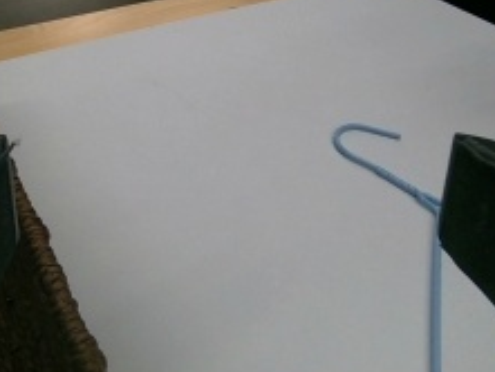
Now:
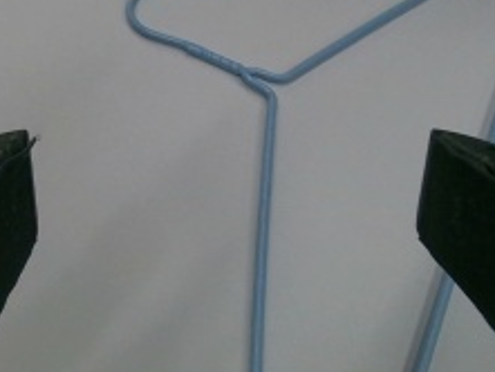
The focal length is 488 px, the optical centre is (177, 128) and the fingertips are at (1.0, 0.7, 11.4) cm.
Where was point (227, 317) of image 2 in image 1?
[412, 335]
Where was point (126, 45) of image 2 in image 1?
[331, 161]
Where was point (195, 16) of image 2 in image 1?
[382, 153]
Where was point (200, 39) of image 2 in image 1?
[387, 166]
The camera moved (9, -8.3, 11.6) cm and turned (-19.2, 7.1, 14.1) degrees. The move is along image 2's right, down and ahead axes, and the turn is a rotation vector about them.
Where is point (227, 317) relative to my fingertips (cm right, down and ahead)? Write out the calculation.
Same point in image 1: (412, 335)
Lens distortion: small
Corrected for the turn = (412, 335) rotated by (19.2, -7.1, -14.1) degrees = (349, 108)
Disparity in y = 108 - 317 = -209 px
Pixels from centre = 108 - 128 = -20 px
Depth = (focal length × move down - pixels from centre × move ahead) / disparity = (488 × (-8.3) - (-20) × 11.6) / (-209) = (-4050.4 - (-232)) / (-209) = -3818.4 / (-209) = 18.3 cm
Right of the camera = (x - centre x) × depth / focal length = (227 - 177) × 18.3 / 488 = 1.9 cm
Down from the camera = (y - centre y) × depth / focal length = (317 - 128) × 18.3 / 488 = 7.1 cm
Offset = (right, down, depth) - fingertips = (1.9, 7.1, 18.3) - (1.0, 0.7, 11.4) = (0.9, 6.4, 6.9) cm
Between the fingers? no
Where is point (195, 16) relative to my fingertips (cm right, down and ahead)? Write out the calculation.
Same point in image 1: (382, 153)
Lens distortion: small
Corrected for the turn = (382, 153) rotated by (19.2, -7.1, -14.1) degrees = (303, -56)
Disparity in x = 303 - 195 = 108 px
Pixels from centre = 303 - 177 = 126 px
Depth = (focal length × move right - pixels from centre × move ahead) / disparity = (488 × 9 - 126 × 11.6) / 108 = (4392 - 1461.6) / 108 = 2930.4 / 108 = 27.1 cm
Right of the camera = (x - centre x) × depth / focal length = (195 - 177) × 27.1 / 488 = 1.0 cm
Down from the camera = (y - centre y) × depth / focal length = (16 - 128) × 27.1 / 488 = -6.2 cm
Offset = (right, down, depth) - fingertips = (1.0, -6.2, 27.1) - (1.0, 0.7, 11.4) = (0.0, -6.9, 15.7) cm
Between the fingers? no
